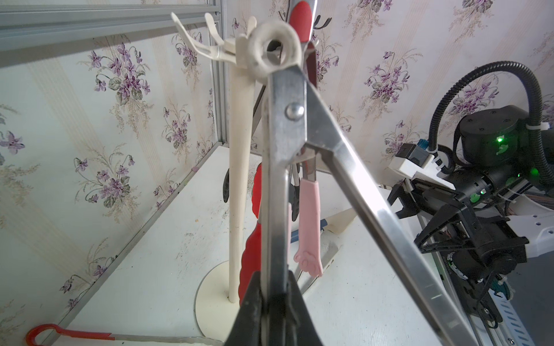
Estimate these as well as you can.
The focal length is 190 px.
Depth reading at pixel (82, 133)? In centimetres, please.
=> Looks like 32.5cm.
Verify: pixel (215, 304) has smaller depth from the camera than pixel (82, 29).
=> No
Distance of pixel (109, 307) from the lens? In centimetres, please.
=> Close to 34.5cm.
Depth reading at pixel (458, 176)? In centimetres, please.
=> About 31.8cm.
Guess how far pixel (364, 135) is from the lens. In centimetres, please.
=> 69.0cm, roughly.
